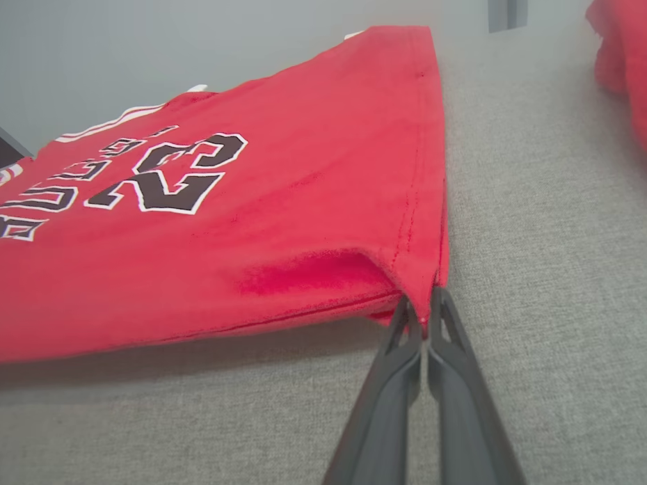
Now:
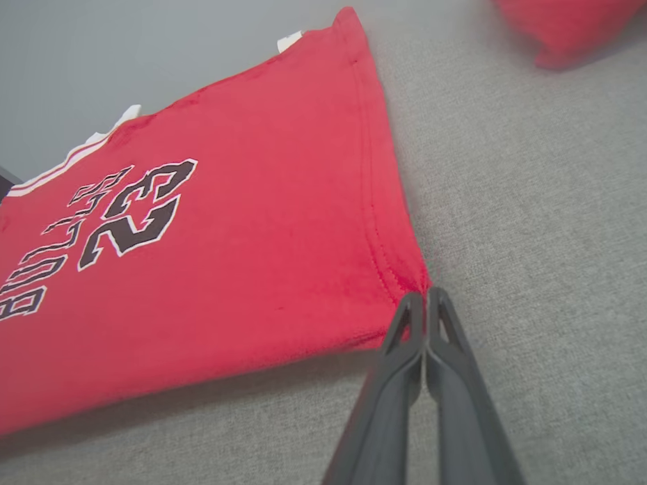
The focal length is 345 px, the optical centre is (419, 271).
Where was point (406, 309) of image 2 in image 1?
on the gripper
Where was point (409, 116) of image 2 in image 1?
[497, 231]
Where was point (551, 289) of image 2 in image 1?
out of view
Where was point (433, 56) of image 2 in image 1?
[525, 142]
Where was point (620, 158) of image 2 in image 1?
out of view
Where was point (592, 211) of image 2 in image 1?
out of view
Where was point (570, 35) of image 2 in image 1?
out of view
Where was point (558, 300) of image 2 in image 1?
out of view
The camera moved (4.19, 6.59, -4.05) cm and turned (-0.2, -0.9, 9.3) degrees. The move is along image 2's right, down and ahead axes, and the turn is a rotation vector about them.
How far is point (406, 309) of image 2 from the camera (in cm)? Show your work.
Same point in image 1: it moves with the camera, so can't triangulate
Depth by eye ≈ 9.8 cm
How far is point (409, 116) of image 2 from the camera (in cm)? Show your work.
Same point in image 1: (497, 231)
Lens distortion: small
Corrected for the turn = (497, 231) rotated by (0.2, 0.9, -9.3) degrees = (495, 217)
Disparity in y = 217 - 116 = 101 px
Pixels from centre = 217 - 271 = -54 px
Depth = (focal length · move down - pixels from centre · move ahead) / disparity = (345 · 6.59 - (-54) · (-4.05)) / 101 = (2273.55 - 218.7) / 101 = 2054.85 / 101 = 20.3 cm
